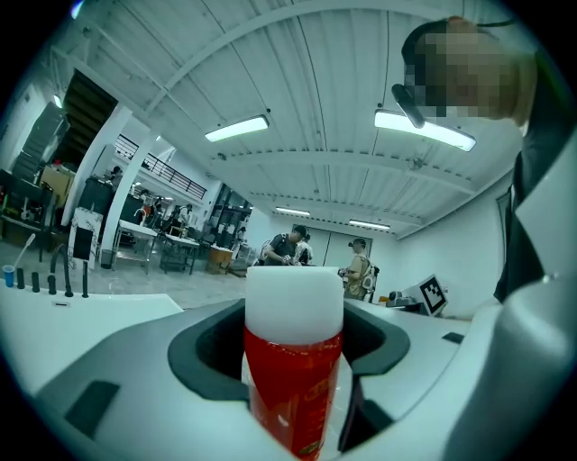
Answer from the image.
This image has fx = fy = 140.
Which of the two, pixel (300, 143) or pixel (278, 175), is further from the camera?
Pixel (278, 175)
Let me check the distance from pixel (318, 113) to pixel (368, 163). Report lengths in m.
1.01 m
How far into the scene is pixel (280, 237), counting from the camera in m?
2.17 m
